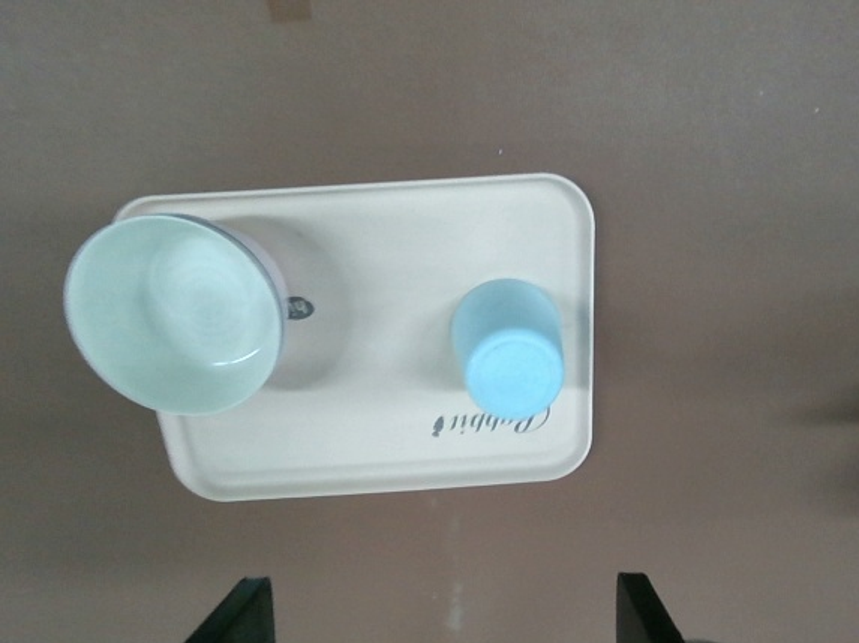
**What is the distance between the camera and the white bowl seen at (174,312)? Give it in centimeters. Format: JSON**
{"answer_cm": 36.9}

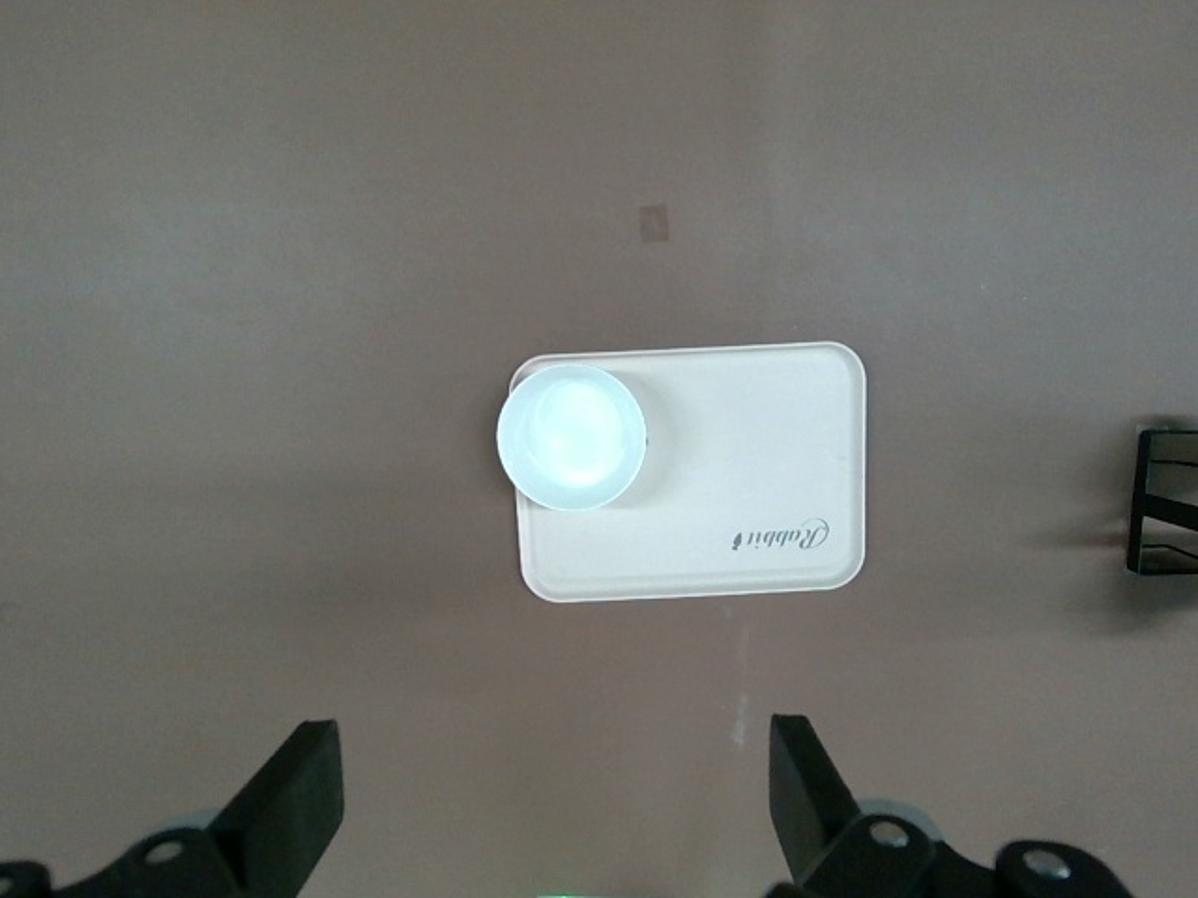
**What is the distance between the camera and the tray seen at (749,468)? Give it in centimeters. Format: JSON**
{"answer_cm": 63.9}

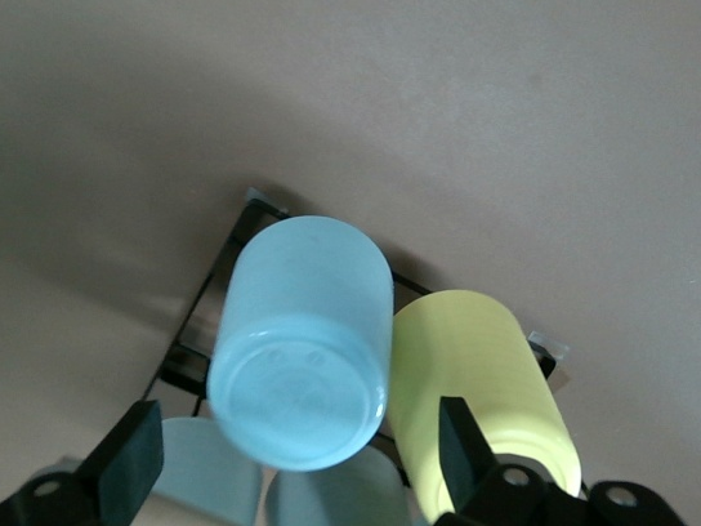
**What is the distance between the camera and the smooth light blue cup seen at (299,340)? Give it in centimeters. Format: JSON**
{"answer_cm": 16.8}

